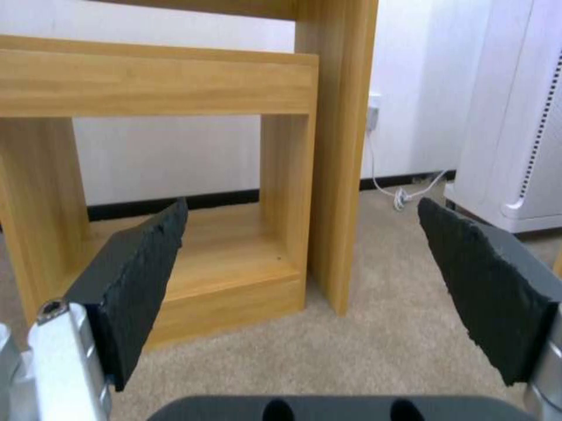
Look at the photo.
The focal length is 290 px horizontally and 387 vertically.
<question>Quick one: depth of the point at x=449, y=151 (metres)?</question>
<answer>1.710</answer>
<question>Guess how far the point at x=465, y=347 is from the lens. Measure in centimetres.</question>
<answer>68.2</answer>
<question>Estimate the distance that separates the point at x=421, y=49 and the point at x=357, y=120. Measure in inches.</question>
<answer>43.1</answer>
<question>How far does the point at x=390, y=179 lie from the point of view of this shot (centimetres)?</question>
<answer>160.9</answer>
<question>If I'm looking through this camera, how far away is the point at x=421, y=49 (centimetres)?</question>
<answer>143.4</answer>
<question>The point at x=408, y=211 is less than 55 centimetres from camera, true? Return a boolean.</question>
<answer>false</answer>
